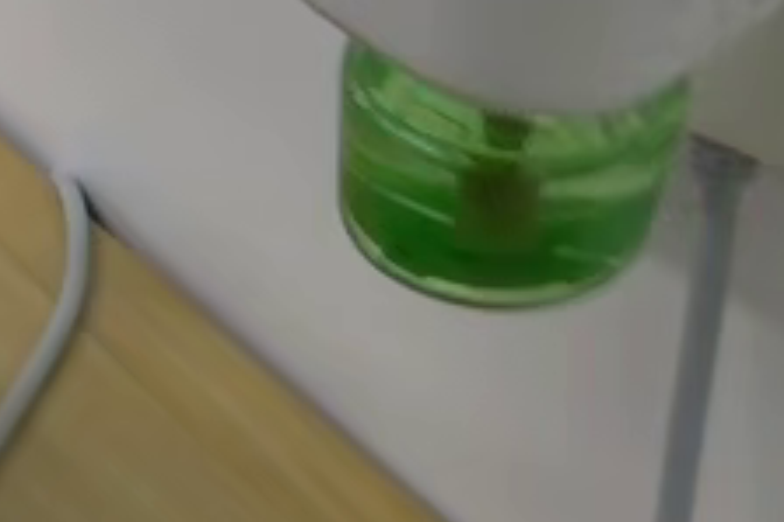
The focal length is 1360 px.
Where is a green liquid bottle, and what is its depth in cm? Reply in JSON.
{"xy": [477, 204], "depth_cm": 17.2}
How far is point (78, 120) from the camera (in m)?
0.455
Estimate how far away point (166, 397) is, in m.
0.414
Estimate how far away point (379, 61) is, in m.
0.164
